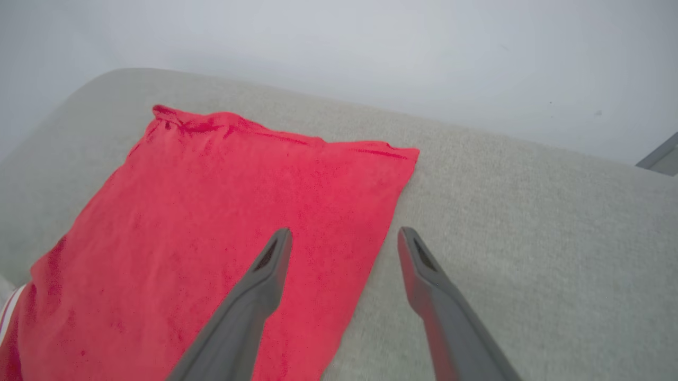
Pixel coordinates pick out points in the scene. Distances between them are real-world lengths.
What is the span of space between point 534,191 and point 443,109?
24.6cm

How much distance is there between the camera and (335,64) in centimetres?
46.6

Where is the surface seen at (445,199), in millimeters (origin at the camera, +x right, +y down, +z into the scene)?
(104, 10, 256)

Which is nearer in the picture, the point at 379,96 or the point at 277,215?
the point at 277,215

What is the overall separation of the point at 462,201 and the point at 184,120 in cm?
35.6

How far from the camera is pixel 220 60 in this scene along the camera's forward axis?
0.562m

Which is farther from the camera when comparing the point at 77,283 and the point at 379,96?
the point at 379,96

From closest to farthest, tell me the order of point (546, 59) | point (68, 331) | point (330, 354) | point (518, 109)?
1. point (330, 354)
2. point (68, 331)
3. point (546, 59)
4. point (518, 109)

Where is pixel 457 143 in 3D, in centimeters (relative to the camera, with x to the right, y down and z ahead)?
(13.6, -5.3, 29.9)

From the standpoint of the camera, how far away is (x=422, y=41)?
0.377 meters

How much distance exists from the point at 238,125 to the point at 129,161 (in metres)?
0.145

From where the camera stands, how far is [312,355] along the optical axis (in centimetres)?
19.8

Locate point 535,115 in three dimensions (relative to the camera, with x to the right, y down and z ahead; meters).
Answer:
(0.305, -0.115, 0.401)

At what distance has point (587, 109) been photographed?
0.363 meters

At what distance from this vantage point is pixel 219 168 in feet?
0.994

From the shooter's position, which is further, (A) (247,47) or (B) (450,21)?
(A) (247,47)

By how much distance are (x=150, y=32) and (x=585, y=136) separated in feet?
2.849

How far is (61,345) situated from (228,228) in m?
0.181

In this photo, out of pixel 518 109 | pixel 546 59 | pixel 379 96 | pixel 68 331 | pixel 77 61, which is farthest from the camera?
pixel 77 61

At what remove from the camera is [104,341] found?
0.225 m

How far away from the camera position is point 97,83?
463 mm

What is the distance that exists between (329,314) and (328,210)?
0.092 metres

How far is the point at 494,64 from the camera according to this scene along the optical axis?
0.366 meters
